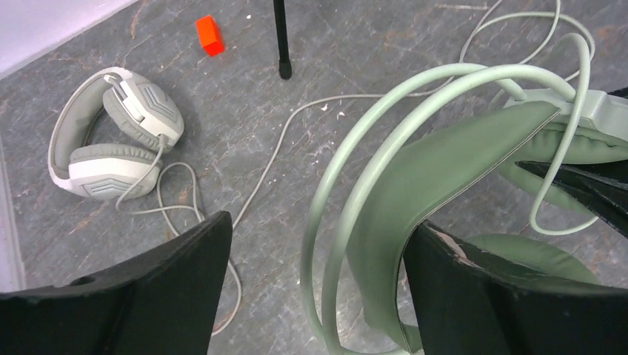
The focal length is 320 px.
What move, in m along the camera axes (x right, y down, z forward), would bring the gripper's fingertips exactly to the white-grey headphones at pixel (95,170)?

-0.255, -0.028, 0.215

